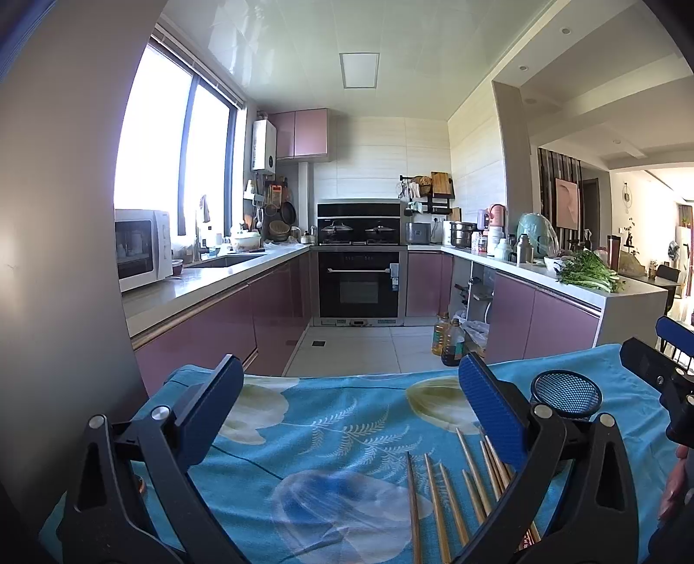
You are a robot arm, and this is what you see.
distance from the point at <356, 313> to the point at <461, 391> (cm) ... 220
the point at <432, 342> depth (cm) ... 217
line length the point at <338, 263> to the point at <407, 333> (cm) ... 89
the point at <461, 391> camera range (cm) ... 34
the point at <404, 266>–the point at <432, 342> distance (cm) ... 72
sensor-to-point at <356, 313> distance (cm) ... 253
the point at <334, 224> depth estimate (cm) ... 263
